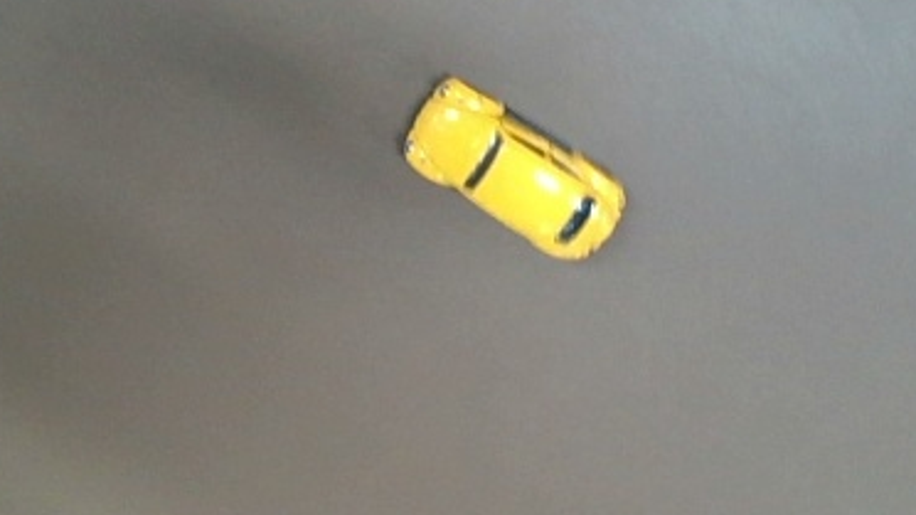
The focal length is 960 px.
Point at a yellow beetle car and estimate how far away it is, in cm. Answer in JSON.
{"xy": [466, 144], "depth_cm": 43.0}
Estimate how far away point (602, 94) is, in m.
0.446
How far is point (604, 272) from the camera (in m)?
0.466
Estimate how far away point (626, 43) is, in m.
0.438
